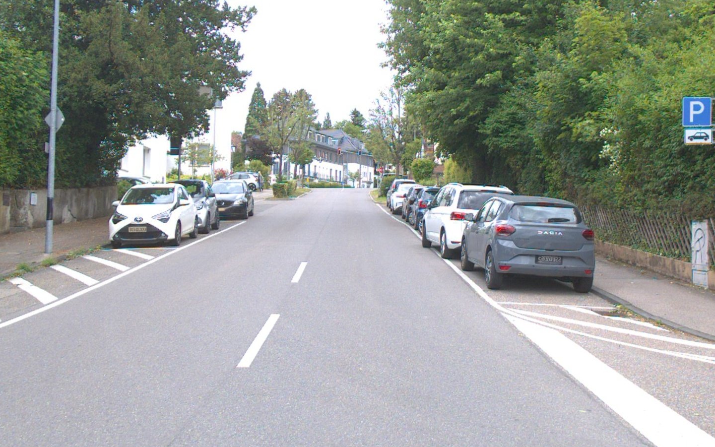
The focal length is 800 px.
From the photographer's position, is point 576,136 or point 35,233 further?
point 35,233

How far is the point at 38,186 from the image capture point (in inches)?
901

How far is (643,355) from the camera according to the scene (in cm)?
835

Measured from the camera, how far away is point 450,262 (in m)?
17.0

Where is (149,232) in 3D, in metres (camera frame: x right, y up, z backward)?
(-4.91, -0.20, -19.04)

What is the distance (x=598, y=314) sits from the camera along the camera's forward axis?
11.0m

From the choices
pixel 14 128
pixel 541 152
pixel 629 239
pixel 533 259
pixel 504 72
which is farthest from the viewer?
pixel 504 72

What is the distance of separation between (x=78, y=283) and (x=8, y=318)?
10.4 ft

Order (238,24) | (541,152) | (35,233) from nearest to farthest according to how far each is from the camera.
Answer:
(35,233)
(541,152)
(238,24)

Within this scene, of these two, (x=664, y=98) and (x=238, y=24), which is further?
(x=238, y=24)

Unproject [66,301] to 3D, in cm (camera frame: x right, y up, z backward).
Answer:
(-404, -103, -1123)

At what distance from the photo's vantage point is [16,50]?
1930 cm

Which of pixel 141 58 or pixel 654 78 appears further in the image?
pixel 141 58

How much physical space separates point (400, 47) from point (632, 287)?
21.2m

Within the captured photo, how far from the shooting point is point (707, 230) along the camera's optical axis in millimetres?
13628

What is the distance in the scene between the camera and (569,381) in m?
6.95

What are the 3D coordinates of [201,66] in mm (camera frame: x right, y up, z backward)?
(-5405, 5199, -27734)

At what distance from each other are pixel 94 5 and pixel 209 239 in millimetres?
8480

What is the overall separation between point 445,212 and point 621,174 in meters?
3.99

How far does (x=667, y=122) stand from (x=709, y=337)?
594 centimetres

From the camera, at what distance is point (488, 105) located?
30192 mm

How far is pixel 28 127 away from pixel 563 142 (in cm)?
1377

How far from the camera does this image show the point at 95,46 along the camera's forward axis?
22.3m
